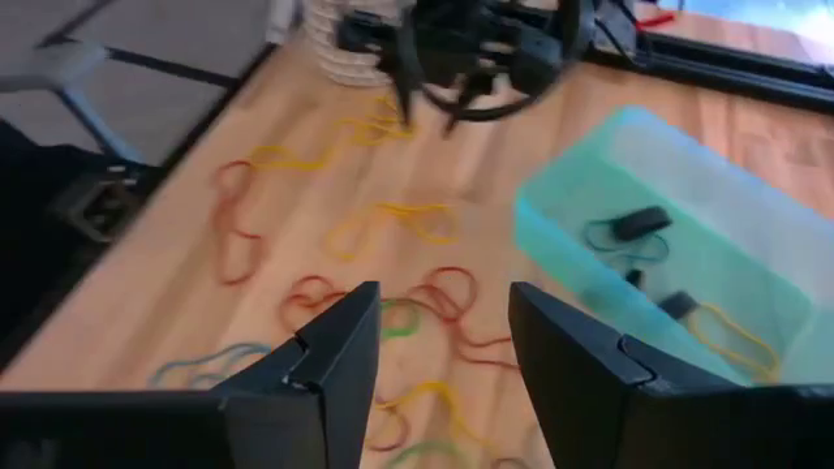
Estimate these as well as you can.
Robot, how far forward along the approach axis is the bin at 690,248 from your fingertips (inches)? About 11.0 in.
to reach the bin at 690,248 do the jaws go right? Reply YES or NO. YES
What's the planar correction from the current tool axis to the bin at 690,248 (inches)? Right by 10.0 in; down by 4.0 in.
